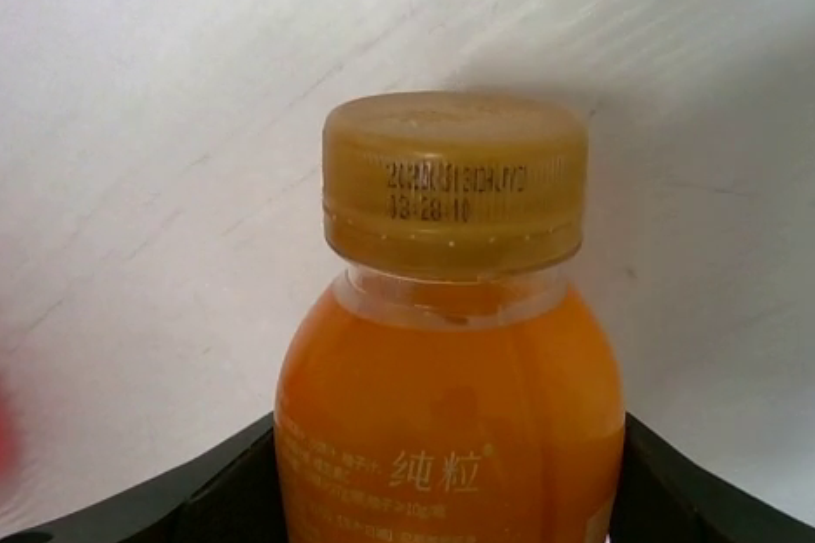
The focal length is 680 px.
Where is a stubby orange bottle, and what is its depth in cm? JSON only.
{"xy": [451, 409], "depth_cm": 10.3}
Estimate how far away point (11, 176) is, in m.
0.178
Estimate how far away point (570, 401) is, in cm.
11.0
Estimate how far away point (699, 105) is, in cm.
13.8
